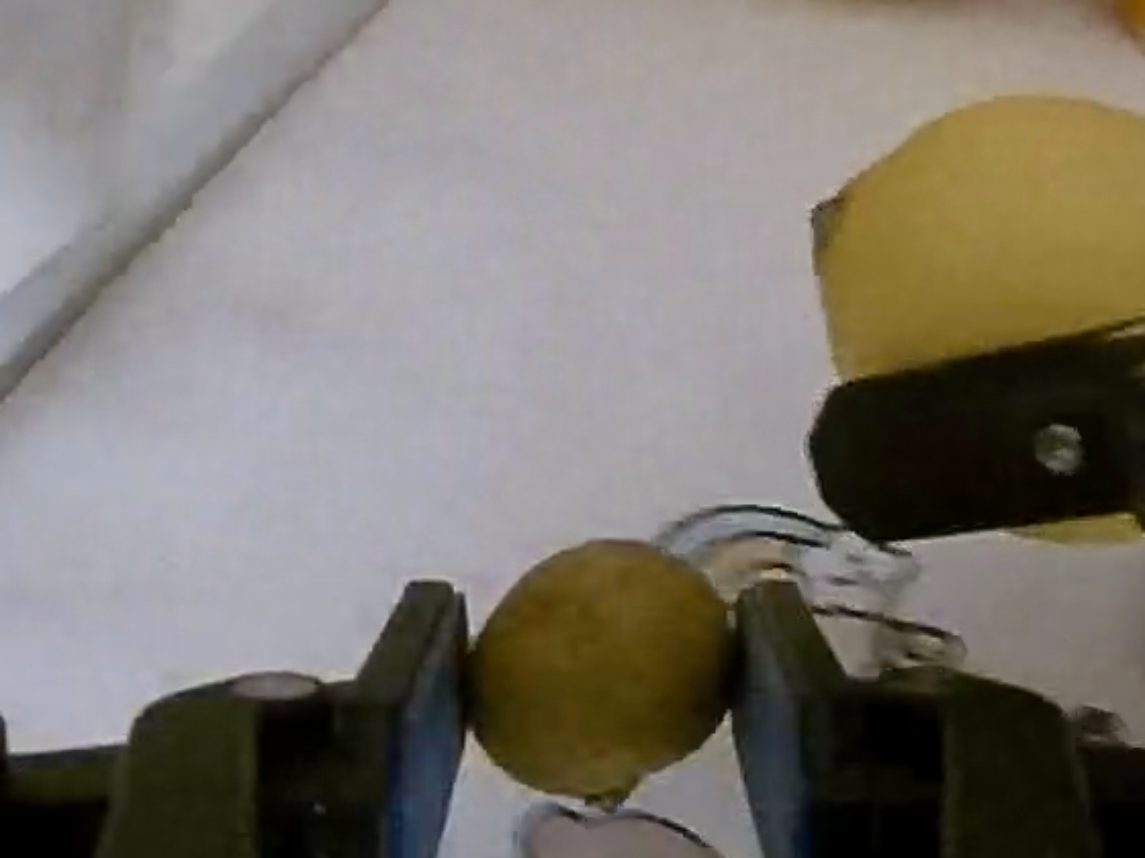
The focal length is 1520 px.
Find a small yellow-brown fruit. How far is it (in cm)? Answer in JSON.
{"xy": [602, 673], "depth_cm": 13.3}
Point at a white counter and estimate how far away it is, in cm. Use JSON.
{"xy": [546, 270], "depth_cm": 31.9}
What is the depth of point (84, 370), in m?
0.267
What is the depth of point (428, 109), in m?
0.363
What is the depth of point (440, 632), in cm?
13.4
